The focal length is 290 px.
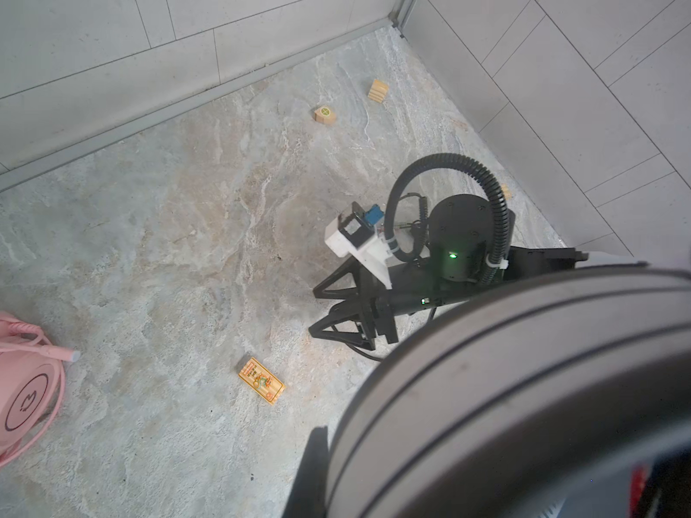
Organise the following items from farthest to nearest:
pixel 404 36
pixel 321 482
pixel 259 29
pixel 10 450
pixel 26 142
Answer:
pixel 404 36
pixel 259 29
pixel 26 142
pixel 10 450
pixel 321 482

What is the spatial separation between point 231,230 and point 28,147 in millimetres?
284

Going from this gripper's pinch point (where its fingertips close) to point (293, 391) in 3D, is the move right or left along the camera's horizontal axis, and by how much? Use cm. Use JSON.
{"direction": "left", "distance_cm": 6.7}

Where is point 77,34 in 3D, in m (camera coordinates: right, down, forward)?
(-0.315, -0.247, 0.336)

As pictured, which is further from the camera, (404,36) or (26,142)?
(404,36)

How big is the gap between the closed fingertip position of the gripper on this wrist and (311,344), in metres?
0.34

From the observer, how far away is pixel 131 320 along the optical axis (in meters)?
0.36

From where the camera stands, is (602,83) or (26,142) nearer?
(26,142)

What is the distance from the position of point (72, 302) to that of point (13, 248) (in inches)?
3.84

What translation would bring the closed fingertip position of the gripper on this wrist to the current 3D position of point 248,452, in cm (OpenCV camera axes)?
(-11.9, 17.8, 26.4)

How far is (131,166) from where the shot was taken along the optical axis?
16.34 inches

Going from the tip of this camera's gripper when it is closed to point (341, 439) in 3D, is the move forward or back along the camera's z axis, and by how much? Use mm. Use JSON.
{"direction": "back", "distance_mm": 25}

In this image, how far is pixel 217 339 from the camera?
382 mm

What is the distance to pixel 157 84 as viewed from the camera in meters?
0.45

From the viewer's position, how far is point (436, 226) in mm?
271

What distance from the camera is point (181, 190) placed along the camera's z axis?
427 millimetres

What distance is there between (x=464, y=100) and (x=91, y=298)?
81.2 cm

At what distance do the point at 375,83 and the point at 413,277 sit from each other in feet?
1.38

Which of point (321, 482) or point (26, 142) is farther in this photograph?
point (26, 142)

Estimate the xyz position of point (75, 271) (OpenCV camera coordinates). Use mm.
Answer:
(-349, 14, 354)

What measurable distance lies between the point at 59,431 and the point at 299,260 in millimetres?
347

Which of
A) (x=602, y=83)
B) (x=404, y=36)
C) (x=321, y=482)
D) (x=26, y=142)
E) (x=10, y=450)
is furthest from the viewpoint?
(x=404, y=36)

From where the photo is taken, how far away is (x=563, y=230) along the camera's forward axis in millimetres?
705

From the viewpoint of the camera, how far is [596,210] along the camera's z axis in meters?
0.64

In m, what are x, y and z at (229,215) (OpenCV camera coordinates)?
(-0.180, -0.062, 0.439)

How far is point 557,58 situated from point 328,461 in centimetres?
74.0

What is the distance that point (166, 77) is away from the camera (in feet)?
1.47
